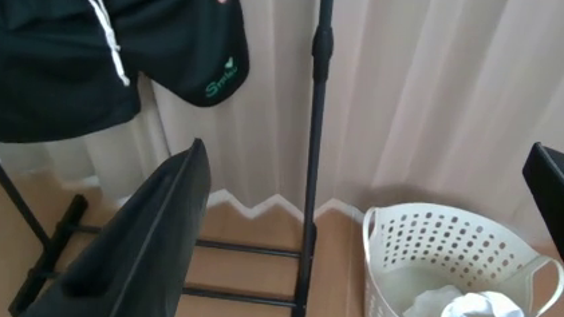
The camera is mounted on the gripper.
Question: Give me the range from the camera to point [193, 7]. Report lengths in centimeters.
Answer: about 79.8 cm

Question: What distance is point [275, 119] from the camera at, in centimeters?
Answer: about 125.6 cm

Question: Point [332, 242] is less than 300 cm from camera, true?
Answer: yep

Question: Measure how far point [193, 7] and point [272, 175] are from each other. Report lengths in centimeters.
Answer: about 71.3 cm

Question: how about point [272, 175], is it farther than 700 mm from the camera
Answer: yep

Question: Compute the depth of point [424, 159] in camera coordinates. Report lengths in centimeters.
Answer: about 121.9 cm

